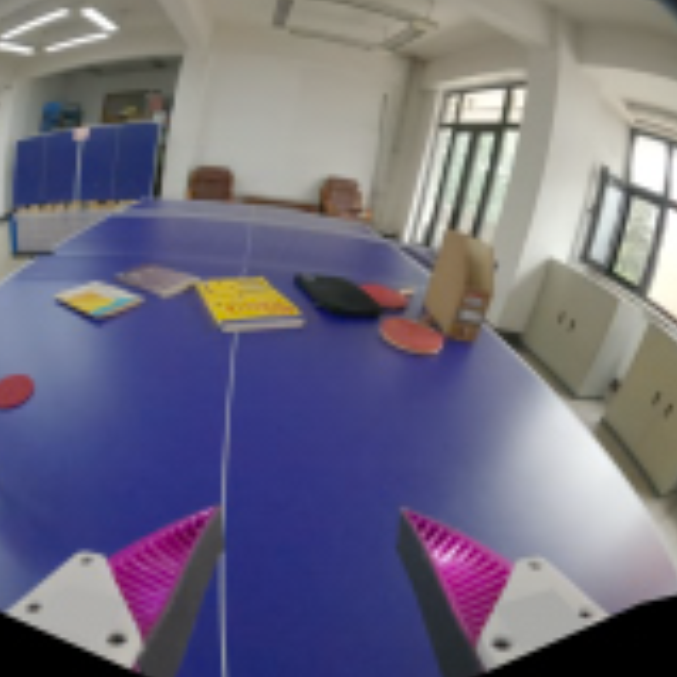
Which one is farther, camera-wise: the blue tabletop at (304, 389) or the red paddle at (406, 325)? Reply in plain English.
Answer:
The red paddle is deeper.
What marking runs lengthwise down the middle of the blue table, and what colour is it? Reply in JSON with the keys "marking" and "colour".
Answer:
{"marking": "line", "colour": "white"}
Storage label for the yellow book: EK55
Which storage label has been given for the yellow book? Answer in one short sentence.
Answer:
The yellow book's storage label is EK55.
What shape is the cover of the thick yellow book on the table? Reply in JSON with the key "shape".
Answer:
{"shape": "rectangle"}
Find the distance between the surface at (168, 74) and the camera. Reply in plain English.
Answer:
Roughly 589.1 cm.
How far is it from the blue tabletop at (304, 389) over to the surface at (513, 389)? Reply in plain English.
Answer:
Just about 48.7 cm.
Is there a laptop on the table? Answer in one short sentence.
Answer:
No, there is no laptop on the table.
